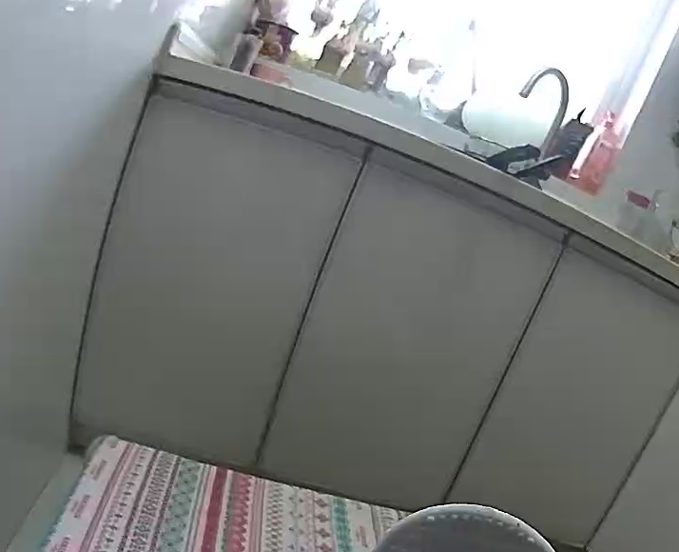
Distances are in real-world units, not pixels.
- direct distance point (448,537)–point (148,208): 0.990 m
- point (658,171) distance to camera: 1.574 m
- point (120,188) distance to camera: 1.003 m
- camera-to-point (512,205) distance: 1.039 m
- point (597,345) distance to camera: 1.102 m
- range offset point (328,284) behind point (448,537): 0.941 m
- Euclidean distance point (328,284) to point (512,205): 0.361 m
